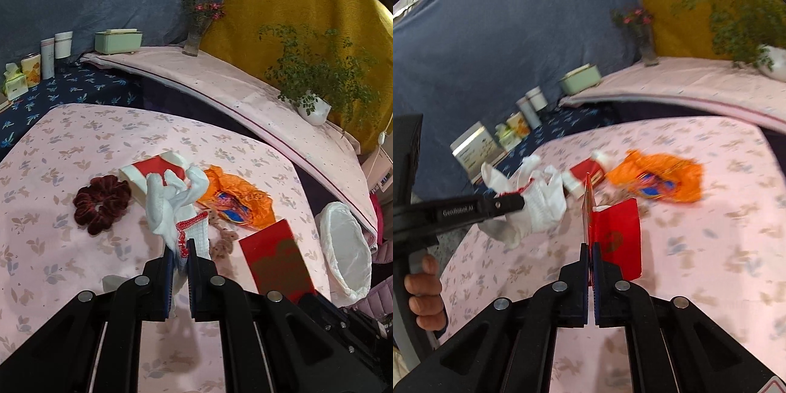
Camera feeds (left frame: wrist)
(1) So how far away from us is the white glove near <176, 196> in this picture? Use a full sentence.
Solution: The distance between the lens and the white glove near <176, 196> is 13.2cm.
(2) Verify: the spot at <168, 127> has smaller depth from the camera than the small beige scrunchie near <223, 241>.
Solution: No.
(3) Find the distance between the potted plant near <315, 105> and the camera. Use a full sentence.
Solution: The distance from the camera to the potted plant near <315, 105> is 62.4cm.
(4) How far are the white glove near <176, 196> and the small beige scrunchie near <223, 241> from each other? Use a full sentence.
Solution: The 3D distance between the white glove near <176, 196> and the small beige scrunchie near <223, 241> comes to 15.0cm.
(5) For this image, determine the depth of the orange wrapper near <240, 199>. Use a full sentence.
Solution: The orange wrapper near <240, 199> sits 29.8cm from the camera.
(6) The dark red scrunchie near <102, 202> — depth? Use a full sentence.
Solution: The camera's distance to the dark red scrunchie near <102, 202> comes out to 21.4cm.
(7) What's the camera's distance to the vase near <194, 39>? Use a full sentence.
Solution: The scene depth at the vase near <194, 39> is 80.1cm.
